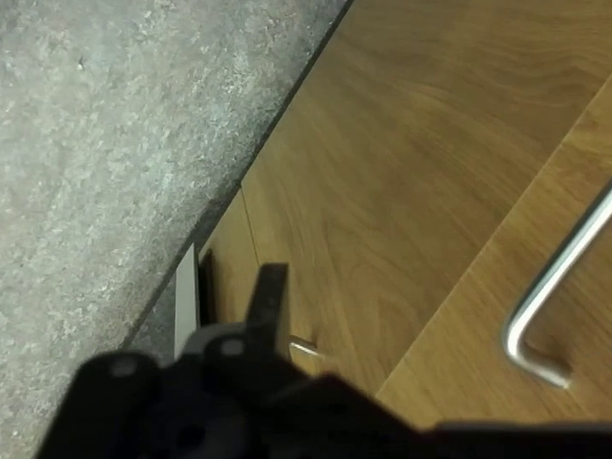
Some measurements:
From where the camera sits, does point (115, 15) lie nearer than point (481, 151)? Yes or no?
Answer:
No.
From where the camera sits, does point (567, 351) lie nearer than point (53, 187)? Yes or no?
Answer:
Yes.
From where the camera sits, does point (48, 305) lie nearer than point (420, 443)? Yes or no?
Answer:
No.
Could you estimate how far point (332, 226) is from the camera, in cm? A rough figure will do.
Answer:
52
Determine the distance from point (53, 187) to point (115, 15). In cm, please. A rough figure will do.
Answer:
26
